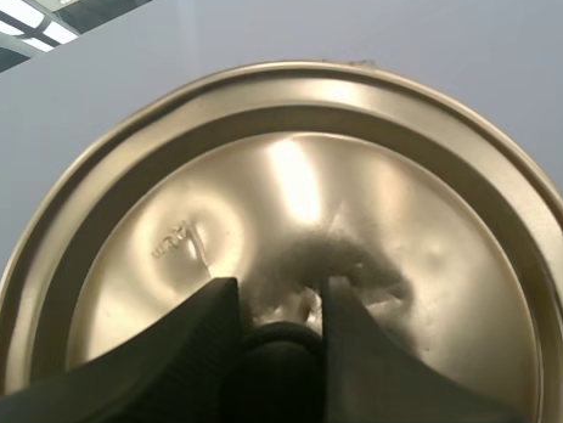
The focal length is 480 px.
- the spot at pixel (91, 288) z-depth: 15.1 cm
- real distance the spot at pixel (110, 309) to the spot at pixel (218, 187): 5.0 cm
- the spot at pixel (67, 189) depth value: 14.3 cm
